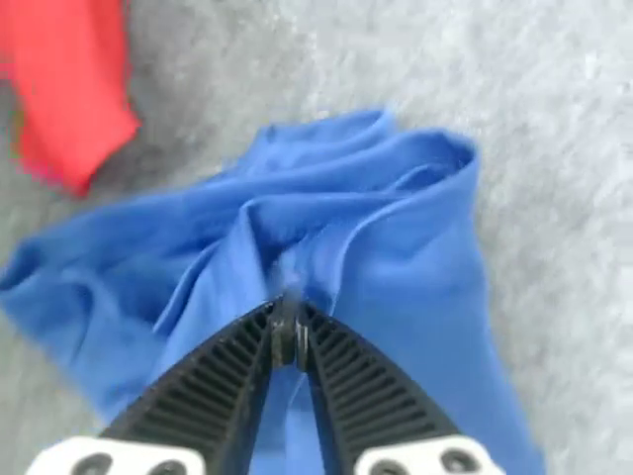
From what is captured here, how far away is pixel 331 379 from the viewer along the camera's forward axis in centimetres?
9.8

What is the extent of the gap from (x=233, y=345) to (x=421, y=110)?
0.349ft

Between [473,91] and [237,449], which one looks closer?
[237,449]

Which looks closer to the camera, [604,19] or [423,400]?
[423,400]

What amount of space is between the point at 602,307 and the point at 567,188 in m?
0.06

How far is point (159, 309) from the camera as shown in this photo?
15.0 centimetres

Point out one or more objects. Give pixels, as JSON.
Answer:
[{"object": "blue shirt", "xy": [396, 248]}]

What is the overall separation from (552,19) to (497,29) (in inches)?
0.86

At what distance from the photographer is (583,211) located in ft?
0.59

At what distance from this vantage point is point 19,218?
0.15m

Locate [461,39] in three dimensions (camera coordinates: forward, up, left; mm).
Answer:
(159, 71, -48)

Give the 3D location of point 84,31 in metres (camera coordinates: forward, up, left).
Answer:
(0.108, 0.050, 0.059)

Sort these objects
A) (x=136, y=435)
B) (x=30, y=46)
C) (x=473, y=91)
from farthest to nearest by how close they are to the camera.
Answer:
(x=473, y=91)
(x=30, y=46)
(x=136, y=435)

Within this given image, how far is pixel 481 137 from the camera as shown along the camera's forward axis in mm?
167

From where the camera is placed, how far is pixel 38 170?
0.14 meters

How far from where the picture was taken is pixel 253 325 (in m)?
0.12

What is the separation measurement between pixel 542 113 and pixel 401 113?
55 mm

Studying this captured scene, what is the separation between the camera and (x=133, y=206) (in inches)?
5.54
